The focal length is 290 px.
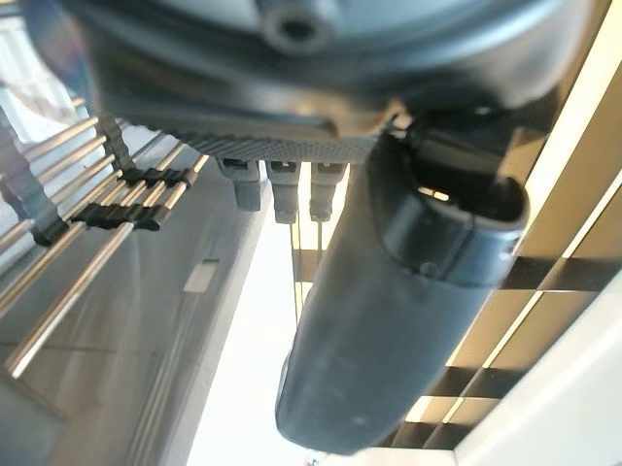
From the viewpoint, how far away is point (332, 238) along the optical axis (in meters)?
0.06

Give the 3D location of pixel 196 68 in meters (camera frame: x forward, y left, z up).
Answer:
(0.048, 0.020, 0.028)

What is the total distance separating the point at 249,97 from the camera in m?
0.05

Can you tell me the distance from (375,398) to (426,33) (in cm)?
7.3

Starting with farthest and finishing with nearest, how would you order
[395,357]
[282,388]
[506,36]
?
[282,388] > [395,357] > [506,36]

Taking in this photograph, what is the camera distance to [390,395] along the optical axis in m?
0.07

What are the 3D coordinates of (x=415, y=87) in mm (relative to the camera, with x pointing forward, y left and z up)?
(48, -15, 25)

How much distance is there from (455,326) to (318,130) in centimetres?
4.7

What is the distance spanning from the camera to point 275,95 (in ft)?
0.17

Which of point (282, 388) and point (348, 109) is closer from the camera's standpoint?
point (348, 109)

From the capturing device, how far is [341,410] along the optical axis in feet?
0.25

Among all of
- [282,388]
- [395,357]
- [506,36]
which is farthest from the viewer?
[282,388]

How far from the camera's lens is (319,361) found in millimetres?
71

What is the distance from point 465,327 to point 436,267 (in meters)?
0.02

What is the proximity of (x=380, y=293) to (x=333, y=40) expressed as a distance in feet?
0.14

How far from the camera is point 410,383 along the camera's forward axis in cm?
6.7

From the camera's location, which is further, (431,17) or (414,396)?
(414,396)

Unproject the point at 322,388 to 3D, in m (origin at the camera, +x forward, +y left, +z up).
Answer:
(0.075, 0.000, -0.037)

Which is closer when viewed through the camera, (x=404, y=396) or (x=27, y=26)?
(x=27, y=26)

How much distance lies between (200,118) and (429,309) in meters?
0.06

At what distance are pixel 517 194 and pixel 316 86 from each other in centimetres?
4.0

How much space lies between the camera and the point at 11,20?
0.18 meters

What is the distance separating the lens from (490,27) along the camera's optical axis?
0.04 metres
